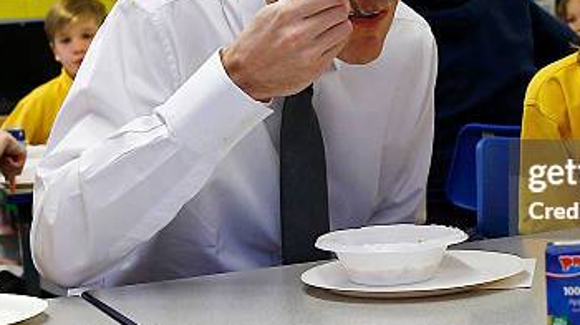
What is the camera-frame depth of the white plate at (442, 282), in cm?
148.9
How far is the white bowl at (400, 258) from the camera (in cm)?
145.4
